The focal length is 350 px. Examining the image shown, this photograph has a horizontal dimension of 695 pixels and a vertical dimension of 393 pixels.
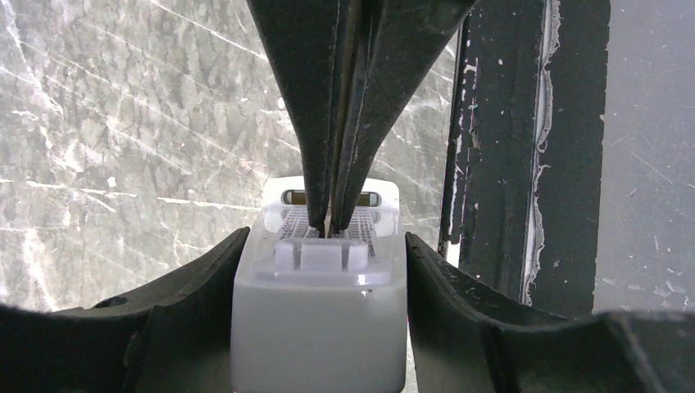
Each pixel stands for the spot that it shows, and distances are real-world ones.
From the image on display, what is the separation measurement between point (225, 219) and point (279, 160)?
0.199ft

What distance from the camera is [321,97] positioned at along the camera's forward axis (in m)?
0.075

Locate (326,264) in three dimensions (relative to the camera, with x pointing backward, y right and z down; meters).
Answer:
(-0.078, -0.004, 0.014)

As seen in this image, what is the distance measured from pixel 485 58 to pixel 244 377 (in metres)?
0.290

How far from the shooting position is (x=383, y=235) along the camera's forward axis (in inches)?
4.43

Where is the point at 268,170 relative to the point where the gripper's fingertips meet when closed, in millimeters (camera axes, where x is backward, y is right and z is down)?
(-123, -54, -39)

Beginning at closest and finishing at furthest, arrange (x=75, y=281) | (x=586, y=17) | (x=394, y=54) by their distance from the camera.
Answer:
(x=394, y=54)
(x=75, y=281)
(x=586, y=17)

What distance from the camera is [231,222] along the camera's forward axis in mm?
269

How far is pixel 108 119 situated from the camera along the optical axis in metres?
0.271

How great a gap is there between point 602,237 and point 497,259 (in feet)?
0.283

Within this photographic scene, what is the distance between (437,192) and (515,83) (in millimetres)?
109

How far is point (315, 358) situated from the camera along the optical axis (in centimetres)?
7.3

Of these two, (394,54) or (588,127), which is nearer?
(394,54)

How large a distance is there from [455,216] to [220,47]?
0.226m

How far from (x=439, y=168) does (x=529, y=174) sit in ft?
0.234

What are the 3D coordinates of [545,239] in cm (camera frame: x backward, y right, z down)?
(-27.3, 15.4, 3.2)

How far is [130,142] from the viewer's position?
27.0 cm

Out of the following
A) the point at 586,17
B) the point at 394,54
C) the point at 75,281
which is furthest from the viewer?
the point at 586,17

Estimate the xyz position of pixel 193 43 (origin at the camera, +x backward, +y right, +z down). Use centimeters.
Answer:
(-27.6, -12.0, -12.2)

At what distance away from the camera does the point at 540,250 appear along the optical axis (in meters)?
0.272

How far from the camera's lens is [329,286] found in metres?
0.075

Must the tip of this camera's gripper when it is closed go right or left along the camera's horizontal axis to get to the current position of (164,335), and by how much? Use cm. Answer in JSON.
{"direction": "left", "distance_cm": 3.0}

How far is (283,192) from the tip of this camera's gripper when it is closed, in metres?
0.067

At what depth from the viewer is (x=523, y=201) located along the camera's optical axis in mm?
275

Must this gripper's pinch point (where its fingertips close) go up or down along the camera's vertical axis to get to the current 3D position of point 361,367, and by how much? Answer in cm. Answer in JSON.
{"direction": "down", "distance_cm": 1.8}

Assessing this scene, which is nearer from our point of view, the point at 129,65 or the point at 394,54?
the point at 394,54
